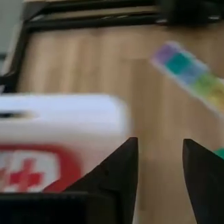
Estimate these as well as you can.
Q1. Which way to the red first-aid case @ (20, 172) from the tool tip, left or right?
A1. Left.

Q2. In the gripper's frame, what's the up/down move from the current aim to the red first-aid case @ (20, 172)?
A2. Down: 12.9 cm.

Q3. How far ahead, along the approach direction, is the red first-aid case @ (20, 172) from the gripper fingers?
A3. 16.1 cm.

